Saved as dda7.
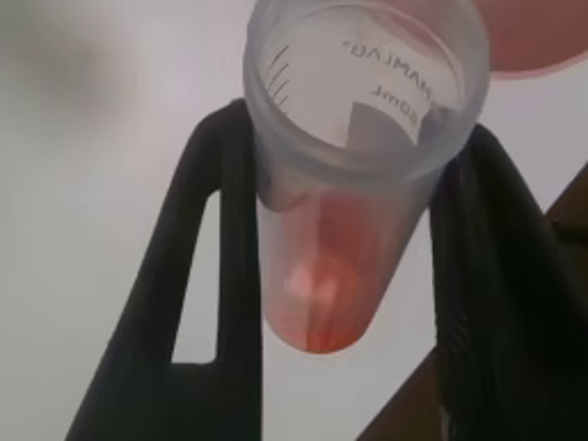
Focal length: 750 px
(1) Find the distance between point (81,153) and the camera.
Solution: 276 mm or so.
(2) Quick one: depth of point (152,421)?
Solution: That's 76 mm.
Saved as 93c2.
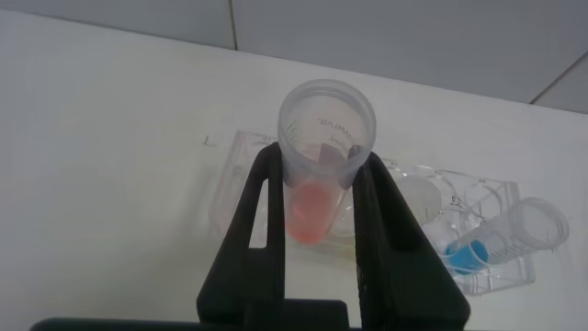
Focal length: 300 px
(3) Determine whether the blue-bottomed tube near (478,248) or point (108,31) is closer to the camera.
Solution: Pretty sure it's the blue-bottomed tube near (478,248).
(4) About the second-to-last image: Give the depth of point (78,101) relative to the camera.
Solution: Roughly 269 mm from the viewpoint.
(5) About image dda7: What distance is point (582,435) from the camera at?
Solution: The camera is 75 mm from point (582,435).
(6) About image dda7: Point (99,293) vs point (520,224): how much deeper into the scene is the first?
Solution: Close to 202 mm.
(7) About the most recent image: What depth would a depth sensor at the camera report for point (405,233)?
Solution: About 85 mm.
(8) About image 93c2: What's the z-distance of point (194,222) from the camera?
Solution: The depth is 293 mm.
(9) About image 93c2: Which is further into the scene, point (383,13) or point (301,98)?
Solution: Farther: point (383,13)
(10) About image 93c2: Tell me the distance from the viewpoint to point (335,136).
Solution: 118 mm.
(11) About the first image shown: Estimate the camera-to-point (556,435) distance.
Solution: The camera is 75 mm from point (556,435).
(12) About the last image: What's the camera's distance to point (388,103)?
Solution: The depth is 377 mm.
